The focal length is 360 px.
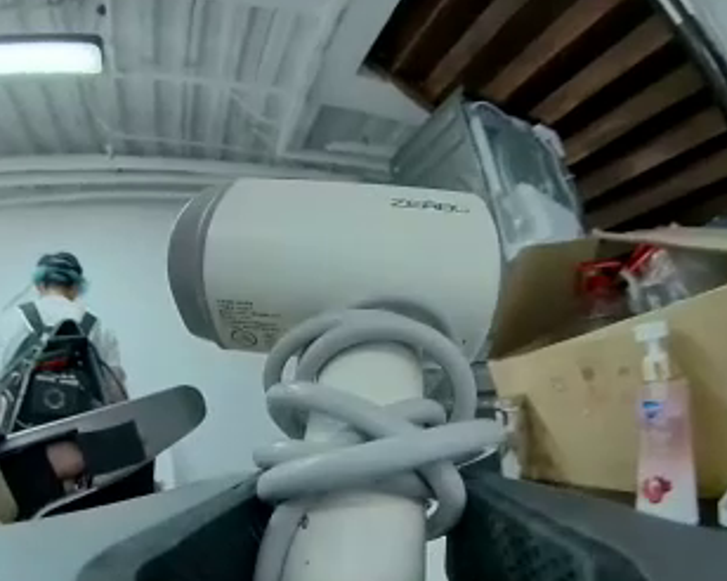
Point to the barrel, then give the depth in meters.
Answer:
(329, 270), 0.112 meters

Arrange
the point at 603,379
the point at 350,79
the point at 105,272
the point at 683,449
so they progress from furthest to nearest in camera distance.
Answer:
1. the point at 105,272
2. the point at 350,79
3. the point at 603,379
4. the point at 683,449

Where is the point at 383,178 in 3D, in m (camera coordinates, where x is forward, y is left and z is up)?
(2.779, -0.160, 0.899)

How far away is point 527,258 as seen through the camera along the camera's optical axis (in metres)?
0.667

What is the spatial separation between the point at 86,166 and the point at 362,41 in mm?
1859

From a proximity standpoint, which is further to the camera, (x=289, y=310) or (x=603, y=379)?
(x=603, y=379)

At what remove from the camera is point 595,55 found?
1.386m

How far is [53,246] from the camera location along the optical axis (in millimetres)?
2028

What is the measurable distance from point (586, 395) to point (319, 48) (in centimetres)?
181.8

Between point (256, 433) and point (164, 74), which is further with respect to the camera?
point (256, 433)

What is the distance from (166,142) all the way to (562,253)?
265.2 cm

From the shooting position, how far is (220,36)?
162.3 centimetres

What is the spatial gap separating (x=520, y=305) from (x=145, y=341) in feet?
7.541

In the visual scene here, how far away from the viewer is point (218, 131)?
2338mm

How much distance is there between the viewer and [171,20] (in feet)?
4.737

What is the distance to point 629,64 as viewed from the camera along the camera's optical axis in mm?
1263

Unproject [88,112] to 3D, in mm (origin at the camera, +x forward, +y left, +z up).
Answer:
(1840, 1779, 1170)

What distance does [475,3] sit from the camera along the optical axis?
54.91 inches
